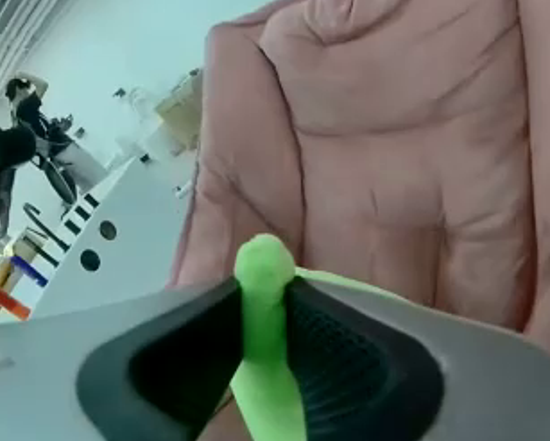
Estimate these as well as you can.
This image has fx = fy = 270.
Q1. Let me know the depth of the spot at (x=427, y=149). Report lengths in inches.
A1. It's 12.3 inches away.

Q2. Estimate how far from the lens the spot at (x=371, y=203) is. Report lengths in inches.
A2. Somewhere near 15.3 inches.

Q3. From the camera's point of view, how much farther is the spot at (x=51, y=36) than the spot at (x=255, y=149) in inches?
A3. Depth difference is 77.7 inches.

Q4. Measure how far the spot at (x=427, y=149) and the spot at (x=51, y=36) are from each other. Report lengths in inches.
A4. About 175.2 inches, straight-line.

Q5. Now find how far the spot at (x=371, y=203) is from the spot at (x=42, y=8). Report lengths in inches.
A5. The distance is about 155.7 inches.

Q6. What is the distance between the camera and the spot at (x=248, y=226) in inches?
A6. Estimated at 17.8 inches.

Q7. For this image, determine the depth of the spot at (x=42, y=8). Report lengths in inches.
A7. The depth is 73.2 inches.

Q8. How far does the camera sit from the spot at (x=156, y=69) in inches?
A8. Around 112.5 inches.

